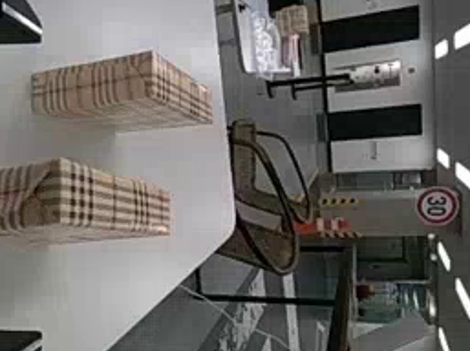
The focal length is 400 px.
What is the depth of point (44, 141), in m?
0.305
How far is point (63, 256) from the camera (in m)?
0.321
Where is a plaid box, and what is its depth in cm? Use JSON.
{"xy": [128, 92], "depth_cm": 27.0}
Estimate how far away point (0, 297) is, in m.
0.266
